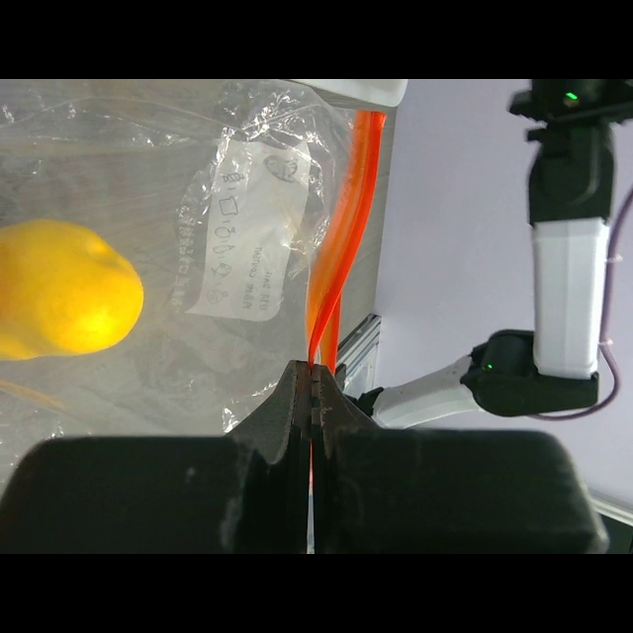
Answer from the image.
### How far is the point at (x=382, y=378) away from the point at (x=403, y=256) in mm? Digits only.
339

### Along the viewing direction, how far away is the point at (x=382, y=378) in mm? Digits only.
1026

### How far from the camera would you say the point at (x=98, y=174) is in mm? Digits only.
264

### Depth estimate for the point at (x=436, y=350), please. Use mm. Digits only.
915

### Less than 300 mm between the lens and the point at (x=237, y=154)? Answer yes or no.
No

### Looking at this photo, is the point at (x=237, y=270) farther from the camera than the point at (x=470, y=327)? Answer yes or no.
No

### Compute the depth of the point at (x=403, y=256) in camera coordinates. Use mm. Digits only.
861

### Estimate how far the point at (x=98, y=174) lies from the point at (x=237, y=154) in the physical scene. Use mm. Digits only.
148

